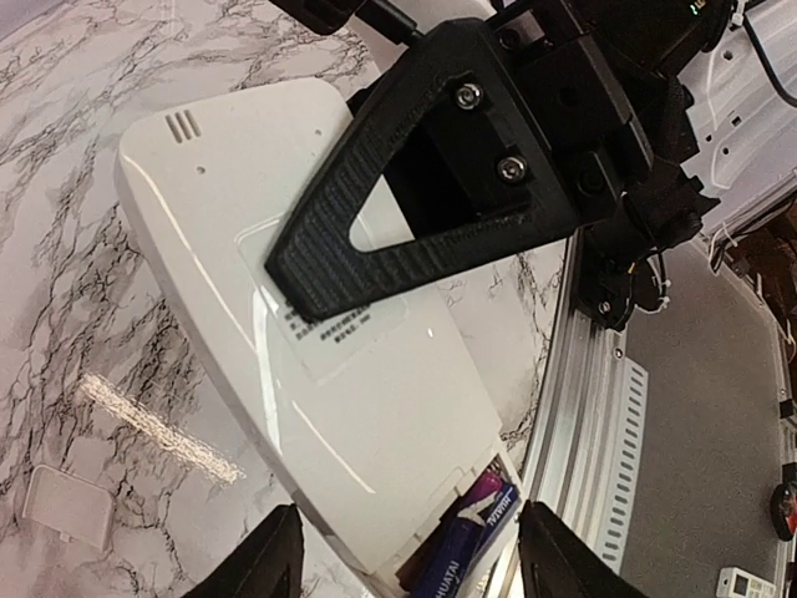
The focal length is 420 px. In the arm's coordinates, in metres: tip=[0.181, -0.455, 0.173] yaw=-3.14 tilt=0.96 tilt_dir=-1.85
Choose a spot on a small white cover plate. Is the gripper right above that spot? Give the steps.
Small white cover plate: at (62, 505)
Where the gripper would land: (410, 526)
Error right in the picture ≈ -0.154 m
Error up in the picture ≈ -0.017 m, after correcting for the viewing angle (in raw pixels, the point is above the landing spot)
Picture right, in the arm's axes = (cos(yaw), sin(yaw)) = (cos(-3.14), sin(-3.14)) = (-1.000, -0.002)
Picture up, in the arm's axes = (-sin(yaw), cos(yaw)) = (0.002, -1.000)
Move = error right * picture right + error up * picture up = -0.154 * (-1.000, -0.002) + (-0.017) * (0.002, -1.000) = (0.154, 0.017) m
New position = tip + move = (0.181, -0.455) + (0.154, 0.017) = (0.335, -0.438) m
Distance to move = sqrt(0.154^2 + 0.017^2) = 0.155 m
Lined up (within 0.02 m)? 0.155 >= 0.02, so no
